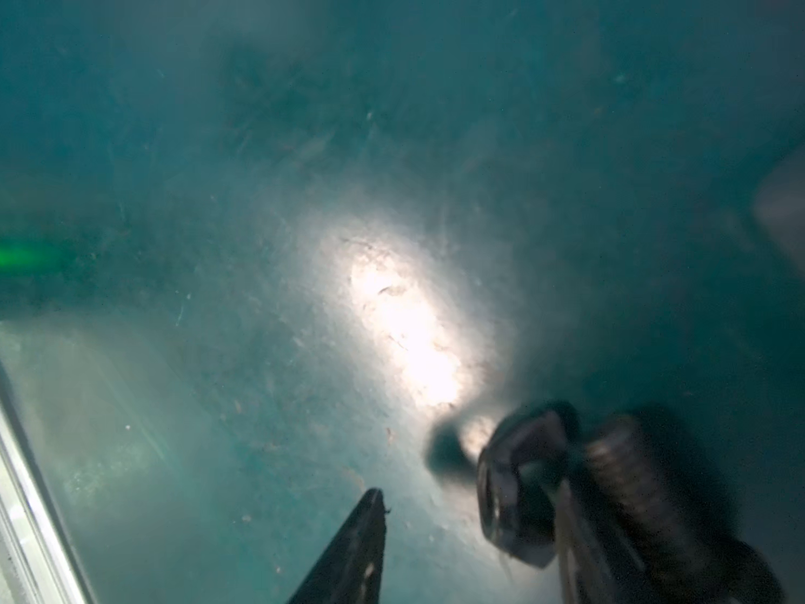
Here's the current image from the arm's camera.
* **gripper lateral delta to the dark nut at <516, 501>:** 1.0 centimeters right
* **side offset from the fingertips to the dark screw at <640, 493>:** 3.4 centimeters right
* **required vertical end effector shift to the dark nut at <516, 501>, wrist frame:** 0.6 centimeters up
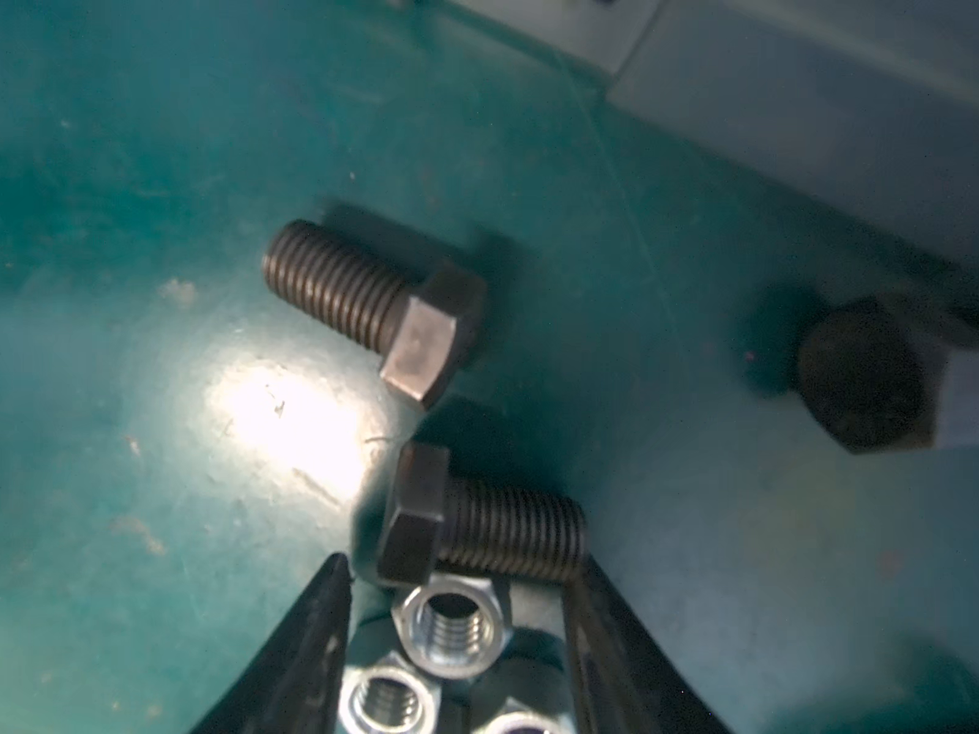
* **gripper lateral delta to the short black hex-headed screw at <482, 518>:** 0.3 centimeters right
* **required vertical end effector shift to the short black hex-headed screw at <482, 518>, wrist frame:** 2.6 centimeters up
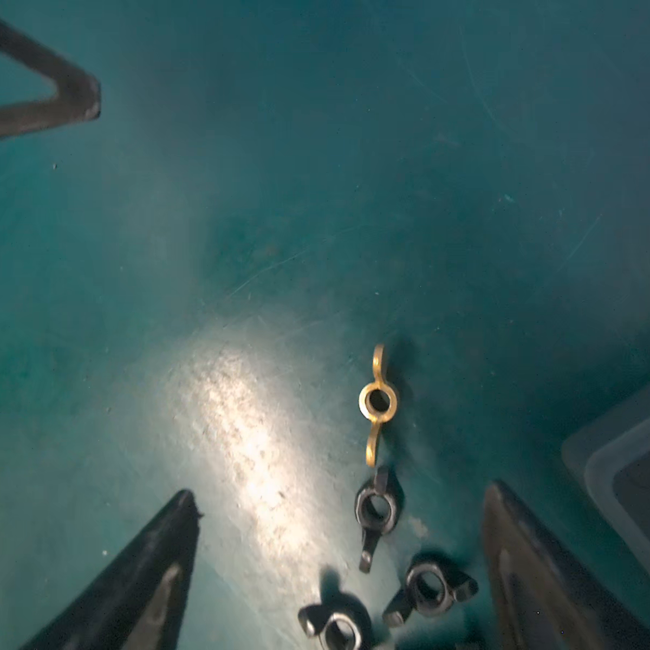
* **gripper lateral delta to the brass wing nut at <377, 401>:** 2.0 centimeters right
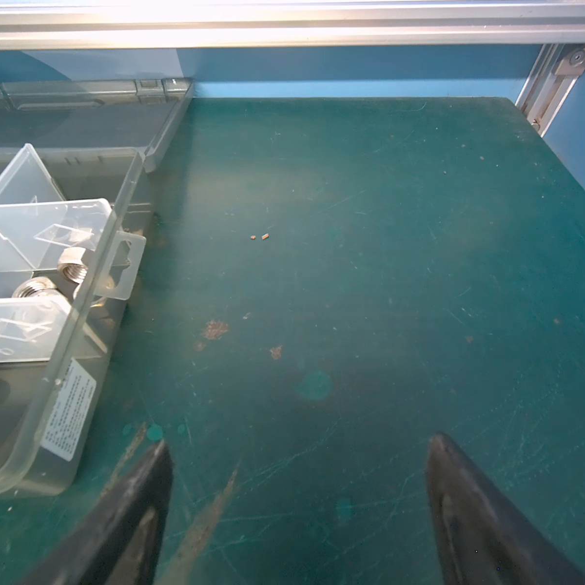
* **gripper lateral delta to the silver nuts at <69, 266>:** 14.5 centimeters left
